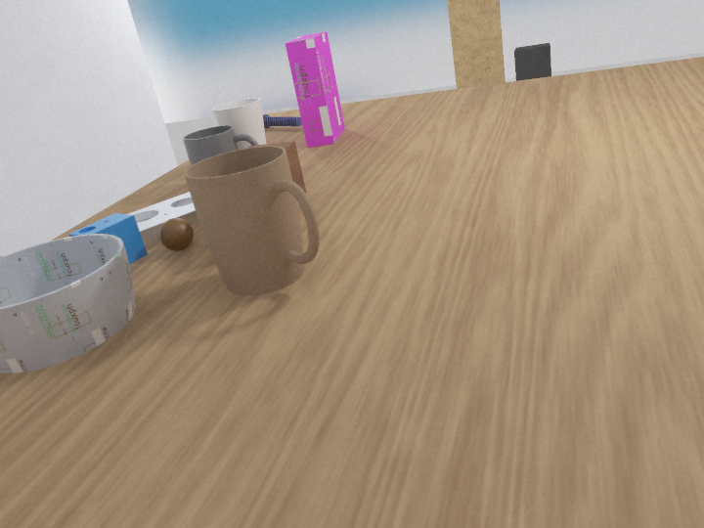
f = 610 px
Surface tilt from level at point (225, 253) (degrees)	85
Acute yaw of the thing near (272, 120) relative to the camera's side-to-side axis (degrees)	42
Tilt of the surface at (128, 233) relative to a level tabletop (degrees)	90
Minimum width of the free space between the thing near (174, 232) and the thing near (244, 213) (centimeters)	10.7
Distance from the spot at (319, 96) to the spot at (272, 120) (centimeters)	27.6
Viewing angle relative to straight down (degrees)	66
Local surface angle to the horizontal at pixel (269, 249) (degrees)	85
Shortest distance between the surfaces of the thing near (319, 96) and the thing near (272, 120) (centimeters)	8.1
